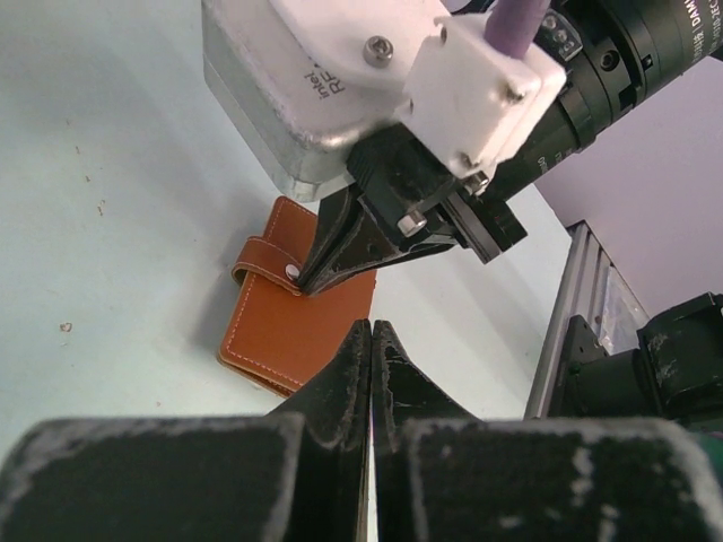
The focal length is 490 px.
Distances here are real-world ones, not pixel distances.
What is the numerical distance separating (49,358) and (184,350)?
5.2 cm

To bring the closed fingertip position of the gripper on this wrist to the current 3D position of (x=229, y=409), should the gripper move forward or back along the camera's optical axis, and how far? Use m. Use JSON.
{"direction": "forward", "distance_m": 0.073}

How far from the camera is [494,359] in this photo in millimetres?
381

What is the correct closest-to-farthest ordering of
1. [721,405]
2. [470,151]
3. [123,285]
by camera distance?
[470,151] → [123,285] → [721,405]

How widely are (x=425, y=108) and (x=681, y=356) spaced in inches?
12.83

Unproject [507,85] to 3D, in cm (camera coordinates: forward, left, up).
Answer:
(11.4, -3.5, 4.4)

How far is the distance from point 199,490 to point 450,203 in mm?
132

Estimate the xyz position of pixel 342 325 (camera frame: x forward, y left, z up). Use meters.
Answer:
(0.263, 0.010, -0.030)

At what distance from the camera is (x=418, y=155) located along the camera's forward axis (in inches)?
5.69

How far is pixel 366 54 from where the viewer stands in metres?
0.149

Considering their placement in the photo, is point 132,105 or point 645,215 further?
point 645,215

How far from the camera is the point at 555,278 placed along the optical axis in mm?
524

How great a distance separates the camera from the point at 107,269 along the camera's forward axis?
0.698 ft

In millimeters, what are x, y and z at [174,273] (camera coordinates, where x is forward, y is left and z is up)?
(232, 88, -1)

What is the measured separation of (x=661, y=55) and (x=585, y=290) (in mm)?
455

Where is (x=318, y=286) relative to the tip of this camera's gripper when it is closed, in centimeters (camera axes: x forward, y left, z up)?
(9.0, 2.5, 1.1)

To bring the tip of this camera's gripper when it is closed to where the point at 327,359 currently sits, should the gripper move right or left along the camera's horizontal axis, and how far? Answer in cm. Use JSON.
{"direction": "left", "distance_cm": 2.1}

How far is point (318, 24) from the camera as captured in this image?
150 millimetres

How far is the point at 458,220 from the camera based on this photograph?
154 millimetres

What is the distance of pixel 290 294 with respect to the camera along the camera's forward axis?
0.248 metres

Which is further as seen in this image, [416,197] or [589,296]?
[589,296]

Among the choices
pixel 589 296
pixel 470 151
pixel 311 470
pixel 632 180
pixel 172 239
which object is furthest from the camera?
pixel 632 180

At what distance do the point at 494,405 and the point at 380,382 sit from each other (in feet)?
0.952

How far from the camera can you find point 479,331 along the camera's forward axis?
0.384 metres

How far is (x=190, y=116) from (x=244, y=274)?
0.329 feet

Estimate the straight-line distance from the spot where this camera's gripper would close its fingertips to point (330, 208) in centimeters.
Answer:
7.6

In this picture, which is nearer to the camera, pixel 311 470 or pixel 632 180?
pixel 311 470
